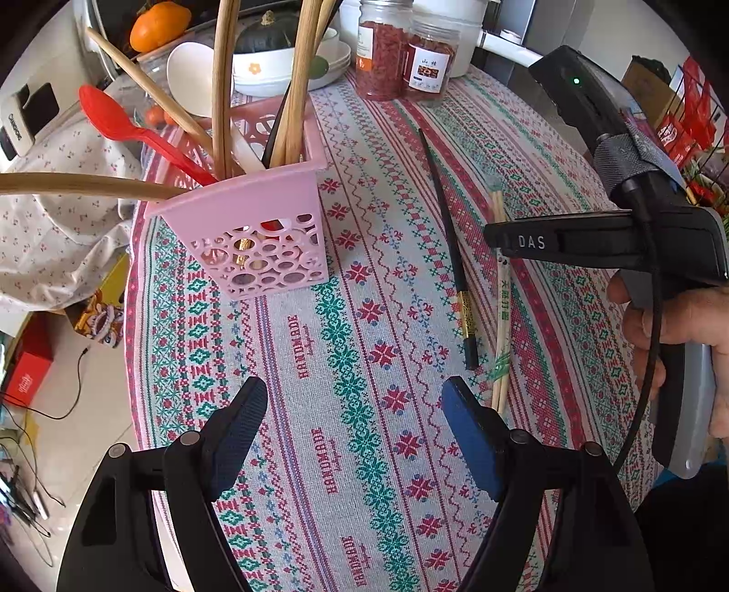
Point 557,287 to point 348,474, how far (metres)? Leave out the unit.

0.210

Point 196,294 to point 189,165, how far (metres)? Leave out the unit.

0.101

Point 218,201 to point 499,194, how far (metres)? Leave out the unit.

0.237

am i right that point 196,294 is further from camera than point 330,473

yes

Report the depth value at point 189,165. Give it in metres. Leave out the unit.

0.104

